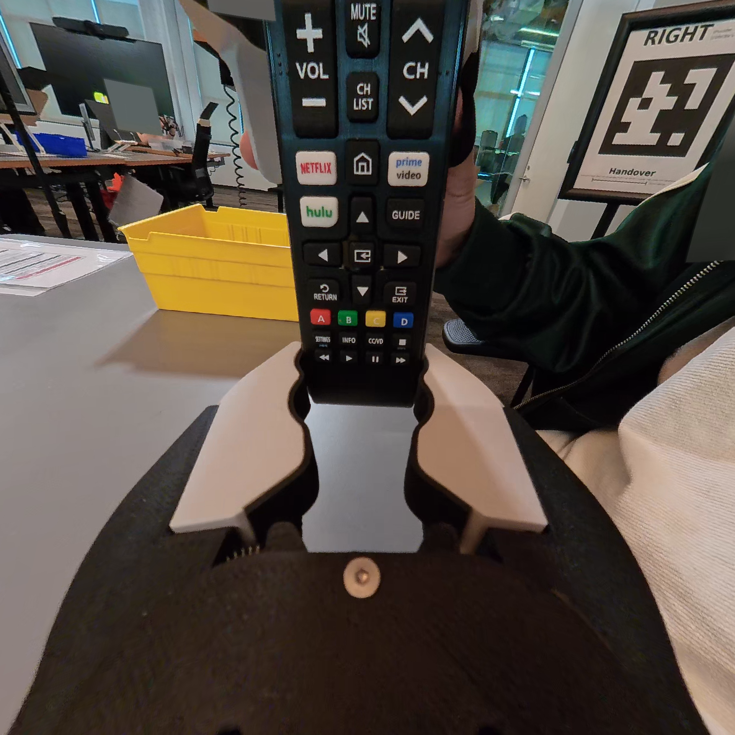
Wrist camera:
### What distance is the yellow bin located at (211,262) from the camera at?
Approx. 36.8 centimeters.

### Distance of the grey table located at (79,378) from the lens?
Approx. 28.6 centimeters.

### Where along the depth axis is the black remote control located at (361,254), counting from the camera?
Approx. 9.0 centimeters.

